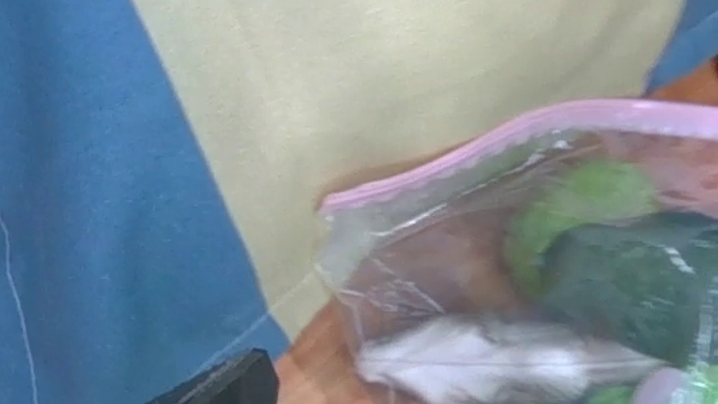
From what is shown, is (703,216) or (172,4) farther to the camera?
(703,216)

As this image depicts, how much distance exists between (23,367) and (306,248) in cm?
9.2

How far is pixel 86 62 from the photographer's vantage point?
270 millimetres

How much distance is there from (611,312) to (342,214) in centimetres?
10.2

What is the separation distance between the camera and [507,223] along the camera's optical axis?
1.124 ft

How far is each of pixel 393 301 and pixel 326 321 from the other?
0.200 feet

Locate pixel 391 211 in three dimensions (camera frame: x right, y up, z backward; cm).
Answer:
(1.3, -0.4, -32.4)

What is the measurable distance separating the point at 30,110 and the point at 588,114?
0.204 meters

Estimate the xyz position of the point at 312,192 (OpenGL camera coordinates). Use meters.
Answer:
(-0.014, 0.003, -0.296)

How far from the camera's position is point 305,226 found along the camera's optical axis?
0.300 metres

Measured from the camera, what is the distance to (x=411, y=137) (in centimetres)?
30.8

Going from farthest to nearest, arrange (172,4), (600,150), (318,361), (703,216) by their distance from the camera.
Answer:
(318,361), (600,150), (703,216), (172,4)

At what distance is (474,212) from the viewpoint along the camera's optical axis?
0.345 meters

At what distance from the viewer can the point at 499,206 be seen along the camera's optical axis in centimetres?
34.7

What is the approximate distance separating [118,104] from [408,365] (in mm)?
150

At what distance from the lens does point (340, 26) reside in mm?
281

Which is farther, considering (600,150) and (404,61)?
(600,150)

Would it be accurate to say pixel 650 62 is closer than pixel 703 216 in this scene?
No

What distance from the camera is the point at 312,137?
0.287 metres

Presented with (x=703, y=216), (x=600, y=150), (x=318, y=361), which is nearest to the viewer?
(x=703, y=216)

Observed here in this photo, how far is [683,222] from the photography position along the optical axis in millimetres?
313

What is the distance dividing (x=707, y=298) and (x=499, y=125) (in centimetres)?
10.1

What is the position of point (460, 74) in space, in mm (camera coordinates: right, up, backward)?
(36, 43, -302)
